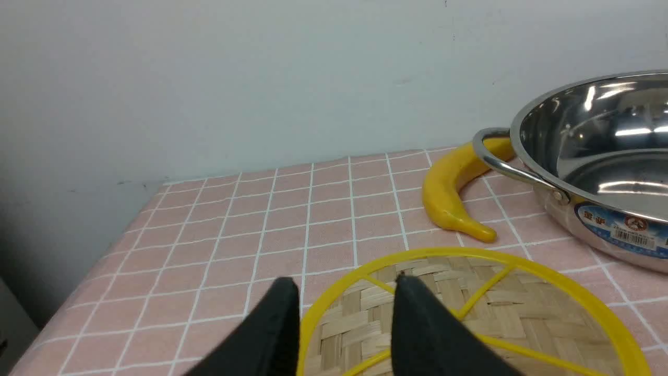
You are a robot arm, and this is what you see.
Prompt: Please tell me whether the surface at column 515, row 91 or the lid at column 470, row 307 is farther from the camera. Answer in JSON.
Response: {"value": "surface at column 515, row 91"}

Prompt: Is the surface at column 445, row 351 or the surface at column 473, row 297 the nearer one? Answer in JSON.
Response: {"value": "surface at column 445, row 351"}

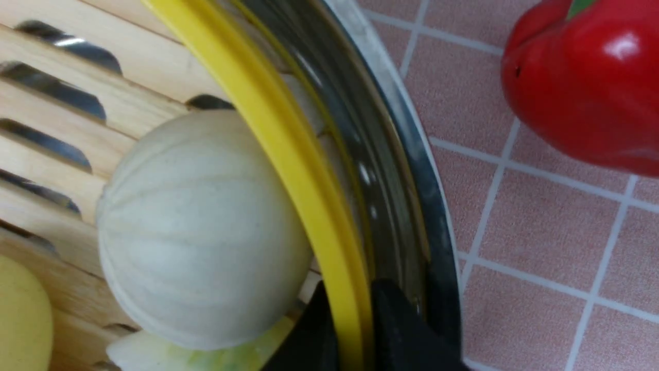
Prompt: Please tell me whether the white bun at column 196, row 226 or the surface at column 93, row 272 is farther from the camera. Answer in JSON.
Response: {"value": "surface at column 93, row 272"}

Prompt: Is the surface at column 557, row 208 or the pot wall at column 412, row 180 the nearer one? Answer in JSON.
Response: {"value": "pot wall at column 412, row 180"}

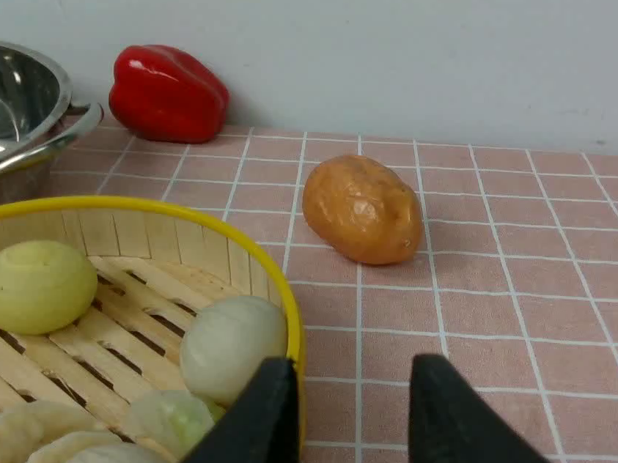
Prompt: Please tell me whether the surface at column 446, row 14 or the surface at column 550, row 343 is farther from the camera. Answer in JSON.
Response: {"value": "surface at column 446, row 14"}

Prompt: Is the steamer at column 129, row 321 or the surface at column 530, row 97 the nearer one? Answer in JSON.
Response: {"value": "steamer at column 129, row 321"}

